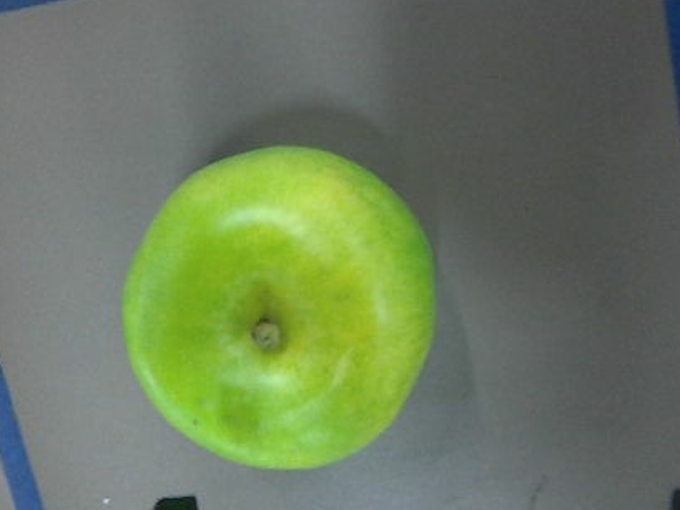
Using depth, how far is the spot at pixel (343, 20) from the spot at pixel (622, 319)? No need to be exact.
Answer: 13 cm
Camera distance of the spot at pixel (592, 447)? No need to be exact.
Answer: 25 cm
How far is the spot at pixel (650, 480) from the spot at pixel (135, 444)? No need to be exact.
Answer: 17 cm
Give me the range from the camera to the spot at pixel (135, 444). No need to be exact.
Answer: 26 cm
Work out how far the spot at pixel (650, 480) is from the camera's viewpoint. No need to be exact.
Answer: 25 cm
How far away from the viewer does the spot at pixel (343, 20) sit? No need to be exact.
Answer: 23 cm
